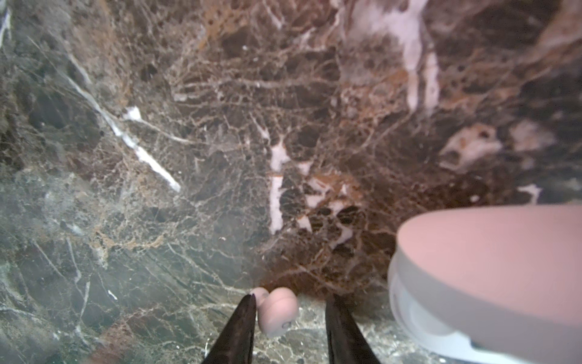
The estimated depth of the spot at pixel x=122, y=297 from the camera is 6 inches.
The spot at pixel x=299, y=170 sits 3 inches from the camera.
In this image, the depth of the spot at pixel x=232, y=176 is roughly 4 inches.
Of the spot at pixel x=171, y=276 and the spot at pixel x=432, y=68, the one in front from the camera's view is the spot at pixel x=432, y=68.
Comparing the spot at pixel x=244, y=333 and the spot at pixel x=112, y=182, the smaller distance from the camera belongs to the spot at pixel x=244, y=333.
